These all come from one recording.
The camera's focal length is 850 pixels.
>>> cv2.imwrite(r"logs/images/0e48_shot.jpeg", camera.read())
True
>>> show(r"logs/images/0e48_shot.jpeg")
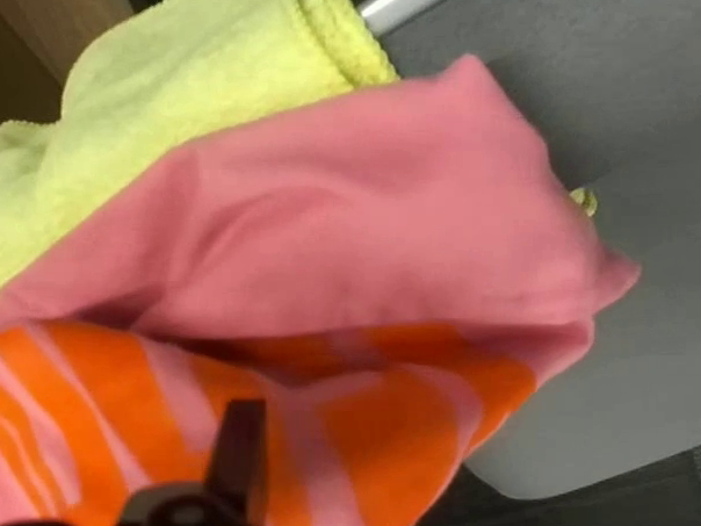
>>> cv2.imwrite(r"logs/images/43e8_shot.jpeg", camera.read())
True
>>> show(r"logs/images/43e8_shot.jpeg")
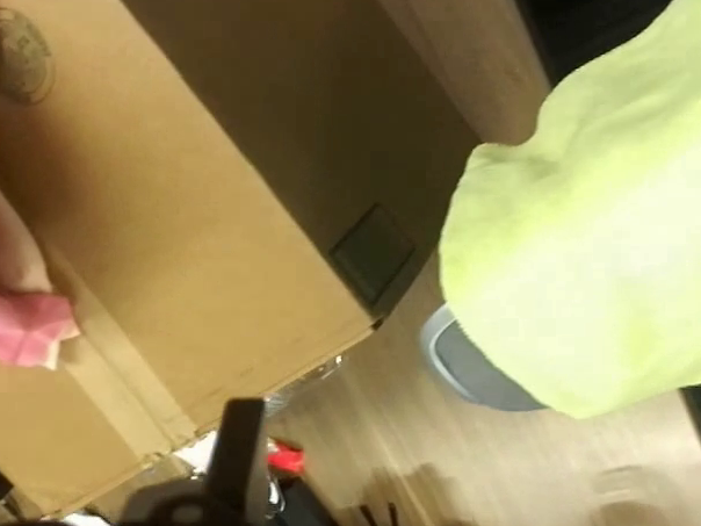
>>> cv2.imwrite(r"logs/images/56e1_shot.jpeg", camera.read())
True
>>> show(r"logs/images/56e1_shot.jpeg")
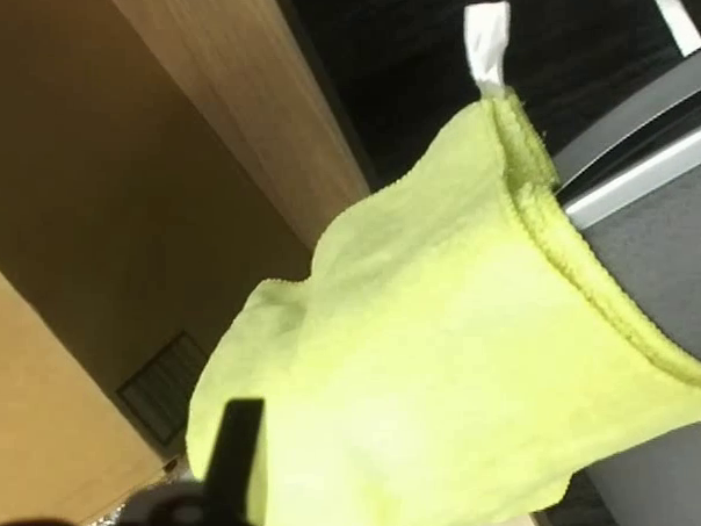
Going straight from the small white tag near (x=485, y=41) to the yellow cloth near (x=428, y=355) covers 139 millimetres.
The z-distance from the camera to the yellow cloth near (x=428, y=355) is 247 millimetres.
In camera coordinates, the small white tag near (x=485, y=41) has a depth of 326 millimetres.
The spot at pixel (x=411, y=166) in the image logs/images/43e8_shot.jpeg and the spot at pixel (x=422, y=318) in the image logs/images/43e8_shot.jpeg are 223 millimetres apart.
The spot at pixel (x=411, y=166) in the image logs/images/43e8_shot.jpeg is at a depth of 560 millimetres.
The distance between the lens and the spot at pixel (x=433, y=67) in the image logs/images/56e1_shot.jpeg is 1307 millimetres.
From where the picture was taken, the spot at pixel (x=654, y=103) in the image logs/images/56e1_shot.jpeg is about 745 millimetres away.
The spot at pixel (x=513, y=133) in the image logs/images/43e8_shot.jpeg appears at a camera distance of 650 millimetres.
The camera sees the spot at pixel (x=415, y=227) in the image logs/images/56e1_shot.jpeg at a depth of 284 millimetres.
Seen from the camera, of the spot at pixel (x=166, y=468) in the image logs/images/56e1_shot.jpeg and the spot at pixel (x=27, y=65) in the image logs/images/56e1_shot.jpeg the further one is the spot at pixel (x=27, y=65) in the image logs/images/56e1_shot.jpeg.
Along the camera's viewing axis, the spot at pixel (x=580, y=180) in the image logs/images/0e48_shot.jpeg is 222 millimetres out.
